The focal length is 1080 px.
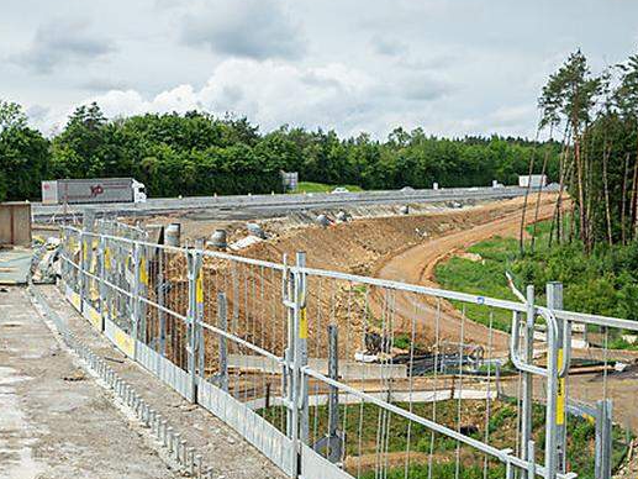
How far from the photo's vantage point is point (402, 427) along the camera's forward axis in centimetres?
1984

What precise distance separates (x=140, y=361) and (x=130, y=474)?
495 centimetres

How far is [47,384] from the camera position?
10160 mm

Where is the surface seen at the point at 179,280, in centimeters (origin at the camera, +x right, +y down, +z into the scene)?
(-205, 61, 1573)

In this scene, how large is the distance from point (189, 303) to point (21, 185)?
2423 inches

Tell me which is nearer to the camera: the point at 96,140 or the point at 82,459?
the point at 82,459

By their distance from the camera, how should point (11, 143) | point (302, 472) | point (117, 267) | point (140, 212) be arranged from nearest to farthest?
point (302, 472)
point (117, 267)
point (140, 212)
point (11, 143)

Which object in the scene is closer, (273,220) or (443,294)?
(443,294)

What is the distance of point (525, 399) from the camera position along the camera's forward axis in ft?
14.9

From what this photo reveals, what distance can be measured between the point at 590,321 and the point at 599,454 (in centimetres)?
76

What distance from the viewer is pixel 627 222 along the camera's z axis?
54.5 m

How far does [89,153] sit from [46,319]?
6073 cm

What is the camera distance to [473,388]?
1601 centimetres

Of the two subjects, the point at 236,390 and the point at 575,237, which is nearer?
the point at 236,390

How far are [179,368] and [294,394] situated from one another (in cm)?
341

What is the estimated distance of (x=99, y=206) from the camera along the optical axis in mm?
53420

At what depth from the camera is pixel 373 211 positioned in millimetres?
67441

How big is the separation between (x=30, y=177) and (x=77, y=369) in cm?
5995

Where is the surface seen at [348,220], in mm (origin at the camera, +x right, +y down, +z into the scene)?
(1624, -1063, 60146)

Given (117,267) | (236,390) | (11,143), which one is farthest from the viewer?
(11,143)

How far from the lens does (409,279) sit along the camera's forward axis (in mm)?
47379

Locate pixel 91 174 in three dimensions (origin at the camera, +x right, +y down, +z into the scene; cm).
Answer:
(-1569, -447, 7382)

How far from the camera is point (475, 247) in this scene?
194ft
